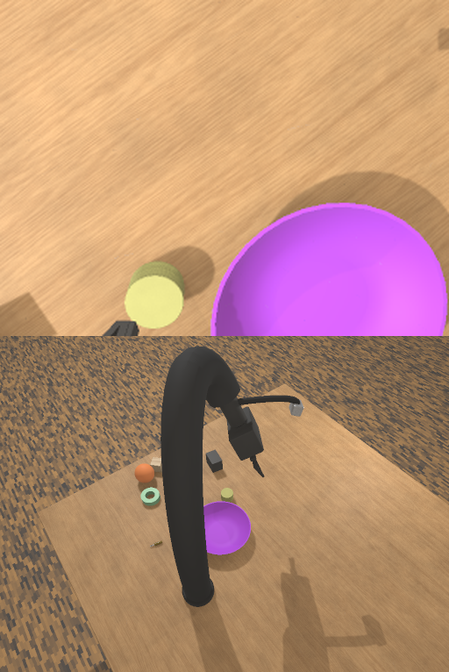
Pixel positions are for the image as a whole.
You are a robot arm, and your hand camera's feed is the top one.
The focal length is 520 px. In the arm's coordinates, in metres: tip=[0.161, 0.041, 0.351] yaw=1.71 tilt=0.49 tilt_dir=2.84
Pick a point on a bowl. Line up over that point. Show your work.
Bowl: at (329, 316)
Where the gripper would land: (238, 172)
Gap right in the picture ≈ 0.069 m
Gap up in the picture ≈ -0.125 m
Picture right, in the arm's axes = (cos(yaw), sin(yaw)) = (cos(1.71), sin(1.71)) = (-0.139, 0.990)
Picture up, in the arm's axes = (-sin(yaw), cos(yaw)) = (-0.990, -0.139)
Move = gap right * picture right + gap up * picture up = 0.069 * (-0.139, 0.990) + (-0.125) * (-0.990, -0.139) = (0.114, 0.086) m
Target = tip + move = (0.161, 0.041) + (0.114, 0.086) = (0.275, 0.127) m
Distance to move = sqrt(0.114^2 + 0.086^2) = 0.143 m
Lined up already (within 0.02 m)? 0.143 >= 0.02, so no
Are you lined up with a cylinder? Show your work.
Cylinder: at (154, 295)
Where the gripper would land: (238, 172)
Gap right in the picture ≈ -0.066 m
Gap up in the picture ≈ -0.079 m
Picture right, in the arm's axes = (cos(yaw), sin(yaw)) = (cos(1.71), sin(1.71)) = (-0.139, 0.990)
Picture up, in the arm's axes = (-sin(yaw), cos(yaw)) = (-0.990, -0.139)
Move = gap right * picture right + gap up * picture up = -0.066 * (-0.139, 0.990) + (-0.079) * (-0.990, -0.139) = (0.087, -0.054) m
Target = tip + move = (0.161, 0.041) + (0.087, -0.054) = (0.248, -0.013) m
Distance to move = sqrt(0.087^2 + (-0.054)^2) = 0.102 m
Lined up (within 0.02 m)? 0.102 >= 0.02, so no
